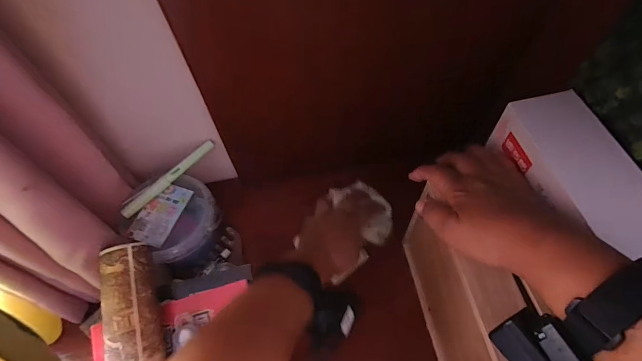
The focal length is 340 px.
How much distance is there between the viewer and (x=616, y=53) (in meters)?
0.277

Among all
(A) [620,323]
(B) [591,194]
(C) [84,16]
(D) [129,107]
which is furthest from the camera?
(D) [129,107]

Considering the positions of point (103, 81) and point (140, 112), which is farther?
point (140, 112)

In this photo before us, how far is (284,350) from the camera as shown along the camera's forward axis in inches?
11.01

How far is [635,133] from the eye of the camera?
27.8 cm

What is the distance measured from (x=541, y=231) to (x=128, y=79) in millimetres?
458

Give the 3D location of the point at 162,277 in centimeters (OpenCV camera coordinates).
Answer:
(-19.6, 12.0, 42.5)

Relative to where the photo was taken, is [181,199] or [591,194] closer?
[591,194]

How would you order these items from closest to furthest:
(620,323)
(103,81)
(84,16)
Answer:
(620,323) < (84,16) < (103,81)

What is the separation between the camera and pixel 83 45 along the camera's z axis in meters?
0.357

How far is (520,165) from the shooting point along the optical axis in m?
0.326

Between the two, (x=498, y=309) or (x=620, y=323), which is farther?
(x=498, y=309)

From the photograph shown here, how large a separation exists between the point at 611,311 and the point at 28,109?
435mm

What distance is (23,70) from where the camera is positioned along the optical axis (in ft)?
0.909

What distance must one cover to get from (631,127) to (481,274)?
172mm

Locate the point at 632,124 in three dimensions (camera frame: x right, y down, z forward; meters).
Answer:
(0.254, -0.046, 0.278)

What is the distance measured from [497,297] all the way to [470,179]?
0.099 metres

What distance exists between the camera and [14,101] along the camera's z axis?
27.1 cm

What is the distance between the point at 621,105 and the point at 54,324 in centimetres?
66.4

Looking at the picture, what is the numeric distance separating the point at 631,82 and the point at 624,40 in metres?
0.034

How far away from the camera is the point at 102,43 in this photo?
0.377 meters

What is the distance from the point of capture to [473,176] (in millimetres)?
307

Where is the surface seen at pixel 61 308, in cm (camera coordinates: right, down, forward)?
(-31.5, 15.6, 41.8)
